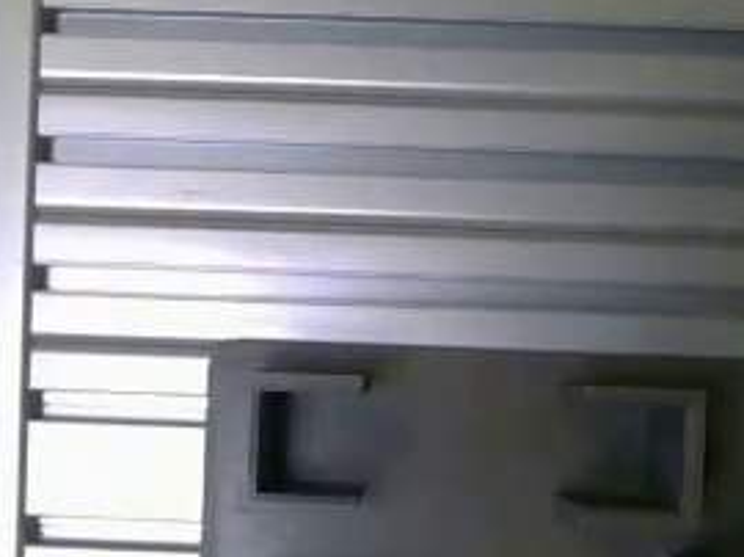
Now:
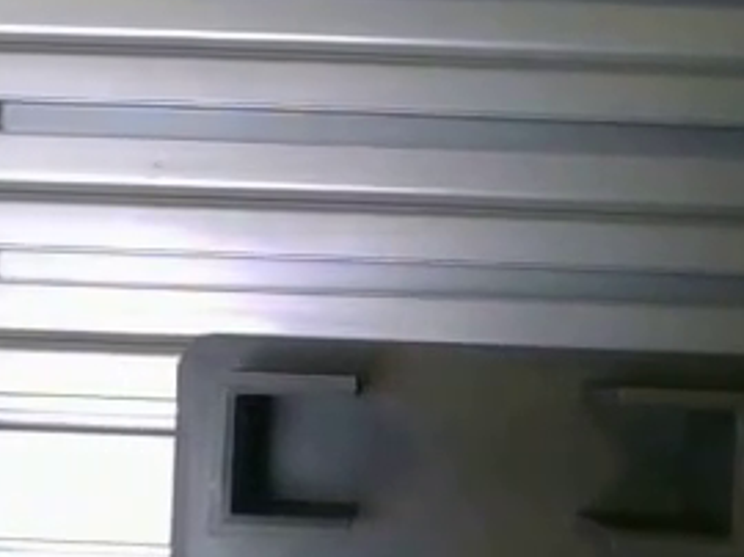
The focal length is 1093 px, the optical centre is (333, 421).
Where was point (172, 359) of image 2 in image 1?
[203, 361]
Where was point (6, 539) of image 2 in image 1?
[58, 516]
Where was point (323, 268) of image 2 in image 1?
[335, 281]
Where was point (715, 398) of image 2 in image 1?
[667, 394]
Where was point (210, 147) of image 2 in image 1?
[237, 176]
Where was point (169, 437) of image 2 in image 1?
[201, 427]
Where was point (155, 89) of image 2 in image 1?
[189, 126]
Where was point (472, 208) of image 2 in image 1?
[464, 229]
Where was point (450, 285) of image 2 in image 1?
[445, 296]
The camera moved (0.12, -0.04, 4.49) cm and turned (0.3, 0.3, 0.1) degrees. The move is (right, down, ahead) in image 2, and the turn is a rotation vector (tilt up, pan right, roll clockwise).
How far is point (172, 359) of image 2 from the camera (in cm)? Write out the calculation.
Match in image 1: (203, 361)
Lens distortion: small
Without the rotation = (203, 361) rotated by (-0.3, -0.3, -0.1) degrees = (197, 367)
Disparity in x = 197 − 172 = 25 px
Pixels from centre = 197 − 333 = -136 px
Depth = (focal length × move right − pixels from centre × move ahead) / disparity = (1093 × 0.12 − (-136) × 4.49) / 25 = (131.16 − (-610.64)) / 25 = 741.8 / 25 = 29.7 cm
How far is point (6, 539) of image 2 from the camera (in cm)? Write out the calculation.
Match in image 1: (58, 516)
Lens distortion: small
Without the rotation = (58, 516) rotated by (-0.3, -0.3, -0.1) degrees = (52, 522)
Disparity in x = 52 − 6 = 46 px
Pixels from centre = 52 − 333 = -281 px
Depth = (focal length × move right − pixels from centre × move ahead) / disparity = (1093 × 0.12 − (-281) × 4.49) / 46 = (131.16 − (-1261.69)) / 46 = 1392.85 / 46 = 30.3 cm
